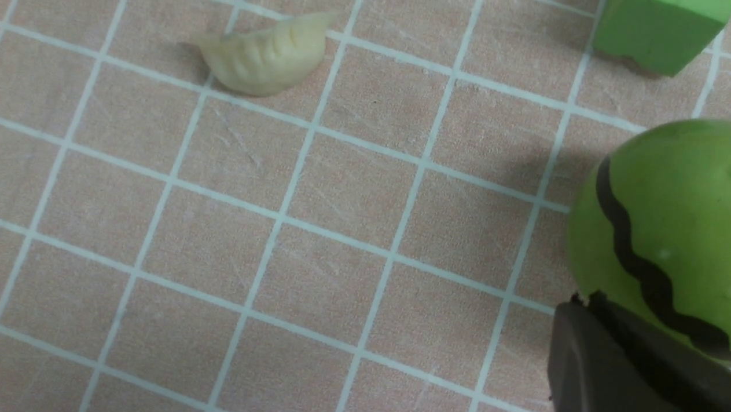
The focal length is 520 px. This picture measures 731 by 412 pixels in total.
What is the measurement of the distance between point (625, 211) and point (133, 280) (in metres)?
0.192

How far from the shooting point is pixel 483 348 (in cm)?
21.2

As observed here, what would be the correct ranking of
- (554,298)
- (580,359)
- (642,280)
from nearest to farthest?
(580,359)
(642,280)
(554,298)

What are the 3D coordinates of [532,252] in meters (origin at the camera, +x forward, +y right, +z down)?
(0.215, 0.068, 0.019)

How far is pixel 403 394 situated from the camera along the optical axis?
0.696 ft

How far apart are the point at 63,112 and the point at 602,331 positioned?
23.6 centimetres

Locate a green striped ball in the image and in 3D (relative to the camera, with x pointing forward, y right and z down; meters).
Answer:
[662, 228], at (0.145, 0.082, 0.006)

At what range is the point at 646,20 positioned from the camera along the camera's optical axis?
192 millimetres

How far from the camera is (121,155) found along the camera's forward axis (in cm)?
23.3

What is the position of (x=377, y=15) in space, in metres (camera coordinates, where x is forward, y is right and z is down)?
(0.232, 0.005, -0.084)

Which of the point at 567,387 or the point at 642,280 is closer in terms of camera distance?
the point at 567,387

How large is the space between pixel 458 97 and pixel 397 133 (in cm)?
3.0

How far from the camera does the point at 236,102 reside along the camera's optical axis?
232 millimetres

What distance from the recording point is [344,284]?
219mm

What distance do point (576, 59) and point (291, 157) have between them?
0.418ft

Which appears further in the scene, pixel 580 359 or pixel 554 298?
pixel 554 298

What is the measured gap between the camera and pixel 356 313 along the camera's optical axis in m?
0.217

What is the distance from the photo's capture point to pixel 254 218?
0.225 m
